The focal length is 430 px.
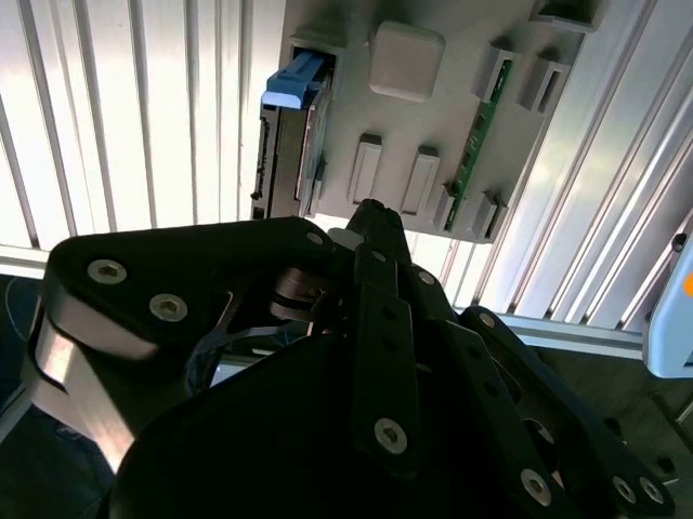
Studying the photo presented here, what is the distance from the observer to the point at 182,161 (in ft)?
1.20

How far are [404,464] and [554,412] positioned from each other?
2.03 inches

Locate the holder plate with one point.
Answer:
(433, 107)

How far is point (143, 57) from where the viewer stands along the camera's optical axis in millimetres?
321

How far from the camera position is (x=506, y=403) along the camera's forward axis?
0.08 meters

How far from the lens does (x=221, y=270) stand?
0.09m

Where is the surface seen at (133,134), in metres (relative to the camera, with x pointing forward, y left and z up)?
(0.353, 0.176, 0.102)

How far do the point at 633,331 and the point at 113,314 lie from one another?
0.52m

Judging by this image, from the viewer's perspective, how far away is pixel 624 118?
333mm

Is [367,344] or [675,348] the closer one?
[367,344]

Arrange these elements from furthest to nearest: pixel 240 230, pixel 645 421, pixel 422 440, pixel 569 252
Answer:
1. pixel 645 421
2. pixel 569 252
3. pixel 240 230
4. pixel 422 440

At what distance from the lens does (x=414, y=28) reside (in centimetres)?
18.4

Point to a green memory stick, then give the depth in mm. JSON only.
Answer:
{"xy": [476, 141], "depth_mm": 322}

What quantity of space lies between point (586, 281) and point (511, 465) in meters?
0.41

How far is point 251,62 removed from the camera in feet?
1.05

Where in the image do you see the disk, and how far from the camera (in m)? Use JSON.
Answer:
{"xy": [293, 141], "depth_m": 0.196}

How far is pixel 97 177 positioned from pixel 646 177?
473mm

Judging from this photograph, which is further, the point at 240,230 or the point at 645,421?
the point at 645,421

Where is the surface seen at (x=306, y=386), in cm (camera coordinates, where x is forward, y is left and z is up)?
(7.8, 0.7, -2.4)

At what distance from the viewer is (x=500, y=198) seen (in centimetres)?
36.2
